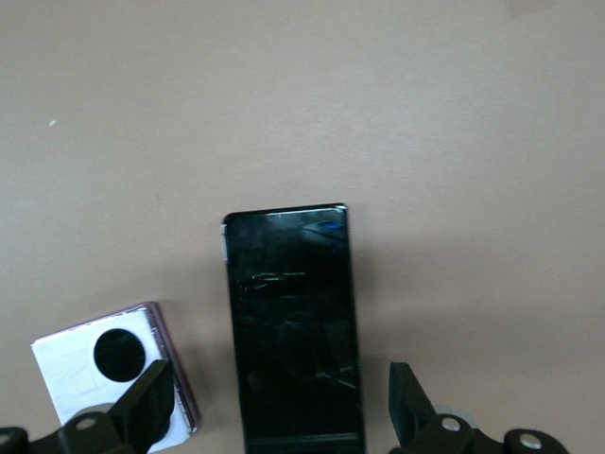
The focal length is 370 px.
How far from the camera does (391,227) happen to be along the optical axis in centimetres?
21.0

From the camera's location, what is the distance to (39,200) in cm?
22.2

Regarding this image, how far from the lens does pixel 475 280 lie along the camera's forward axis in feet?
0.685

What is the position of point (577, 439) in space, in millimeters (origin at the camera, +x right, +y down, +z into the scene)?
(158, 121, 212)

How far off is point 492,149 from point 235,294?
0.165 m

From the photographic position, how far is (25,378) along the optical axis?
0.233 metres

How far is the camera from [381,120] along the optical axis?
206 millimetres

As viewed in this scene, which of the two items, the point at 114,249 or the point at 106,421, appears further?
the point at 114,249

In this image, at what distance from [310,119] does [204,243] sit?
0.312 ft

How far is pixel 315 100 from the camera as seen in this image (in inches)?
8.15

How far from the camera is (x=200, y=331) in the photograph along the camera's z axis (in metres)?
0.223

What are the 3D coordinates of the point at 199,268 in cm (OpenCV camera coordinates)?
(-6.3, 2.2, 22.0)

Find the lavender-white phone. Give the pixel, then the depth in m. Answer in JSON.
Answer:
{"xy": [109, 364], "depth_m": 0.211}

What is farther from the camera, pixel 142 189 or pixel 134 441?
pixel 142 189

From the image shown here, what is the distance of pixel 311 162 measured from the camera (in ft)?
0.689

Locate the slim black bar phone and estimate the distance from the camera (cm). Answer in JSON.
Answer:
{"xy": [294, 330], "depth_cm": 20.6}

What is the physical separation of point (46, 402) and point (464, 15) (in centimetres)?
34.2

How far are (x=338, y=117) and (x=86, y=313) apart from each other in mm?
195
